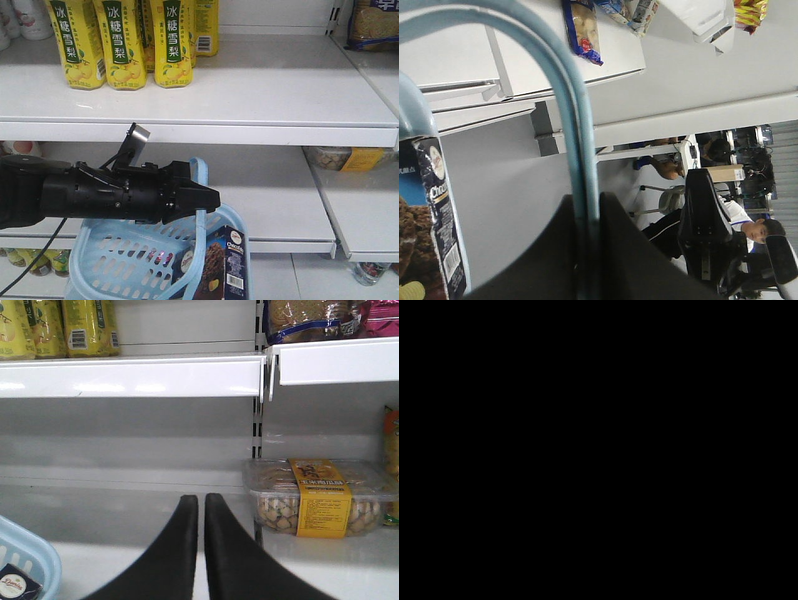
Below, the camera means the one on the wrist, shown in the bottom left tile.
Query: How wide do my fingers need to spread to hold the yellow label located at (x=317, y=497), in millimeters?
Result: 73 millimeters
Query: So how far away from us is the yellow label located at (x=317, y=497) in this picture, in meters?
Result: 0.467 meters
